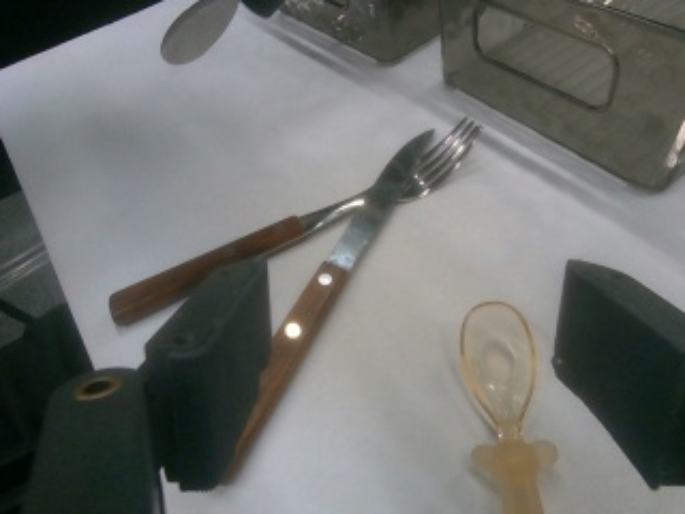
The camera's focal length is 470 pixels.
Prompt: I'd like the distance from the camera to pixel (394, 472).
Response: The z-distance from the camera to pixel (394, 472) is 0.162 m.

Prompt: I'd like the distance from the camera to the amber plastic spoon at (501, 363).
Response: The z-distance from the camera to the amber plastic spoon at (501, 363) is 0.178 m.

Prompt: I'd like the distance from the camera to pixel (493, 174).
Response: The z-distance from the camera to pixel (493, 174) is 0.239 m.

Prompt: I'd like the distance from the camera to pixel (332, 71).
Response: The z-distance from the camera to pixel (332, 71) is 0.330 m.

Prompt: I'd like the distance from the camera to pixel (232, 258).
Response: The z-distance from the camera to pixel (232, 258) is 0.229 m.

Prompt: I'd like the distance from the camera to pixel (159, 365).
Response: The z-distance from the camera to pixel (159, 365) is 0.070 m.

